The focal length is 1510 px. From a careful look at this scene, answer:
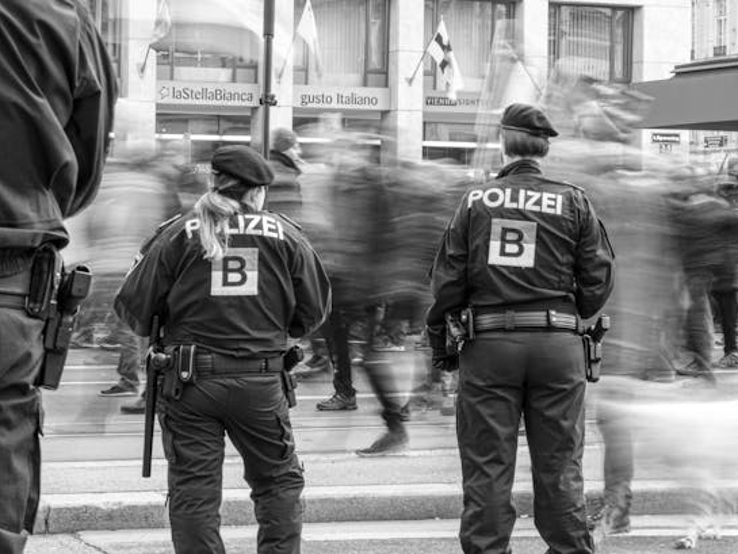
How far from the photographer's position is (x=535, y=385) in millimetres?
5965

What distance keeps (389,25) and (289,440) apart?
24.7 m

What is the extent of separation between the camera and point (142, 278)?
19.5ft

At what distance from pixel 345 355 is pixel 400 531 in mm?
3751

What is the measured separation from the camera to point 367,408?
11870mm

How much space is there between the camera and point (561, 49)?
3169 centimetres

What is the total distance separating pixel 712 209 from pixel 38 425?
9.01m

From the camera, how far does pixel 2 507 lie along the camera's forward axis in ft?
10.0

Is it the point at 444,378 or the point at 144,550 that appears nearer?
the point at 144,550

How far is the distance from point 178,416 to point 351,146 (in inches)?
216

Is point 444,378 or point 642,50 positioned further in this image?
point 642,50

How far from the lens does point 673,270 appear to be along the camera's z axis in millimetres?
7811

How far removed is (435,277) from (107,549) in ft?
6.73

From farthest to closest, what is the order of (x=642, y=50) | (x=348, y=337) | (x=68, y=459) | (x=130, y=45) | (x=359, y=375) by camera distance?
1. (x=642, y=50)
2. (x=130, y=45)
3. (x=359, y=375)
4. (x=348, y=337)
5. (x=68, y=459)

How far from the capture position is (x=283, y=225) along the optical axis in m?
6.05

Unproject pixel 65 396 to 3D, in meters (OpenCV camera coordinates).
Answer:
(-2.44, 0.96, 12.21)

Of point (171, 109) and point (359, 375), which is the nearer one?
point (359, 375)

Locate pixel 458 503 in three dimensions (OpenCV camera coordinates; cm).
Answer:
(46, 117, 780)

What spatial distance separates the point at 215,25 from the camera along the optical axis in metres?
20.2

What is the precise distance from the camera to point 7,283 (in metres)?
3.14

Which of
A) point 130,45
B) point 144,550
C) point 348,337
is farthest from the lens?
point 130,45

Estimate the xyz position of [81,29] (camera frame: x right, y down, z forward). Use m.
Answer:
(-0.61, -0.53, 3.24)

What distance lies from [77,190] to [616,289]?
4127 millimetres
